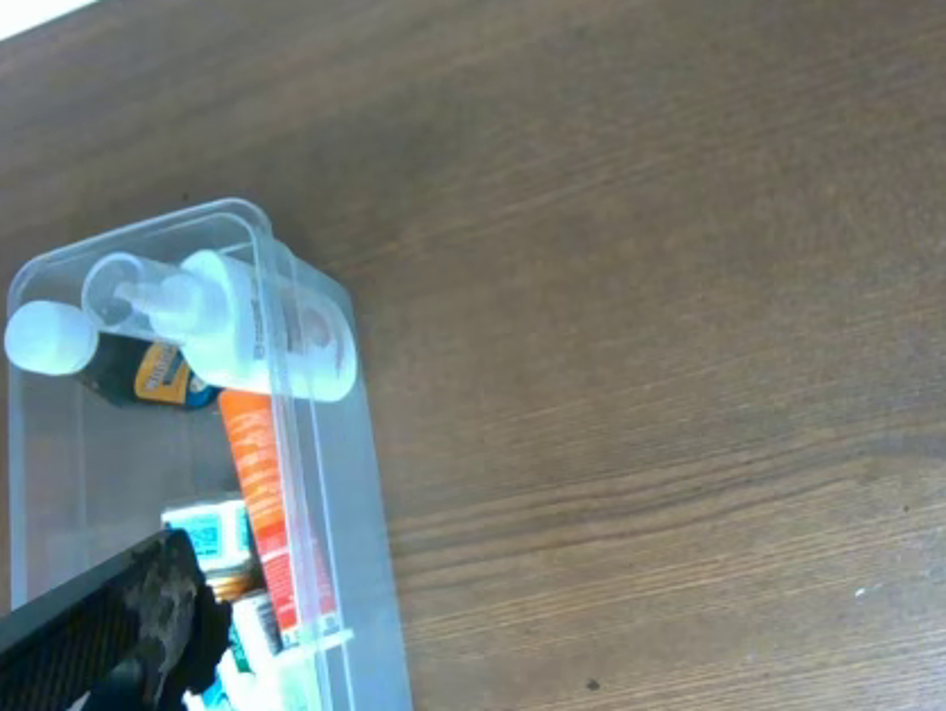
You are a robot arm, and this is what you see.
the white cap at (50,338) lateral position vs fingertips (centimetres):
left 21
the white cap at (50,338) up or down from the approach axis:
down
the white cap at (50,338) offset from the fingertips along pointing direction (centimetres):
20
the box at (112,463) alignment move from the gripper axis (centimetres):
left 22, down 15
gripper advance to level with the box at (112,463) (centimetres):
23
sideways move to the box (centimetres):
left 22
